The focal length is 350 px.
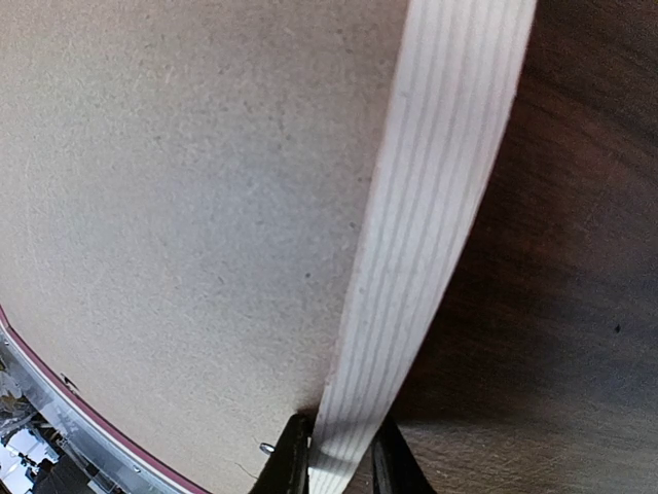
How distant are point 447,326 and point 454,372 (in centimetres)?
1.4

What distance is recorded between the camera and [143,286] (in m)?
0.094

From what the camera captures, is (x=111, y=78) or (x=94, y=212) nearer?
(x=111, y=78)

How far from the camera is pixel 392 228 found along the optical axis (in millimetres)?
52

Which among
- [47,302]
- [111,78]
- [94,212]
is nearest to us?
[111,78]

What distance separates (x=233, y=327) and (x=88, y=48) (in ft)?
0.271

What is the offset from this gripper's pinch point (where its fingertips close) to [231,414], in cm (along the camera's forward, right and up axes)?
(1.9, -3.8, -0.6)

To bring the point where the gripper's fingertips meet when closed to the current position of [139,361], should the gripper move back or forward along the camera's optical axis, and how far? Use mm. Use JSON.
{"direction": "forward", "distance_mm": 30}

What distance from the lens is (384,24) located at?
0.044 meters

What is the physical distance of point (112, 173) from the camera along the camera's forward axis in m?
0.077

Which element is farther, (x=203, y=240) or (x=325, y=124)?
(x=203, y=240)

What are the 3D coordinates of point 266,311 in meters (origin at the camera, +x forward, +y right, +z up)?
(0.078, -0.015, -0.015)

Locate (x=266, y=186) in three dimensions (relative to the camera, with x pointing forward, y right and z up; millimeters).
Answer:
(63, -12, 11)

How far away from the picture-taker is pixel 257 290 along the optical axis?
0.248ft

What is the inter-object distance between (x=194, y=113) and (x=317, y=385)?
0.069 meters

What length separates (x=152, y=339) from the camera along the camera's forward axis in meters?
0.107

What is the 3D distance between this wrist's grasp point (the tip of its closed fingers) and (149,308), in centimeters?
6.9

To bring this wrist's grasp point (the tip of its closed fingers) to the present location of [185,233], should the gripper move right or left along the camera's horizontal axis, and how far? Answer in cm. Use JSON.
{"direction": "left", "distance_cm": 3.6}

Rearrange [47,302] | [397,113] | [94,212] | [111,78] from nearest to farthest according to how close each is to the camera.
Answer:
[397,113] < [111,78] < [94,212] < [47,302]

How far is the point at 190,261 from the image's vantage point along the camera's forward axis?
0.080 meters

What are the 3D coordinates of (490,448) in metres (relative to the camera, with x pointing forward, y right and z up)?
(0.081, 0.045, -0.058)

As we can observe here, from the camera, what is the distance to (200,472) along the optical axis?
0.166m

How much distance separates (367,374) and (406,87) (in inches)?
2.06

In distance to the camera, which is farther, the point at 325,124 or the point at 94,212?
the point at 94,212

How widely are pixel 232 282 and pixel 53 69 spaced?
0.085 m

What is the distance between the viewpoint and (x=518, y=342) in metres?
0.064

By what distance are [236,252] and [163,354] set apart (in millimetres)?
65
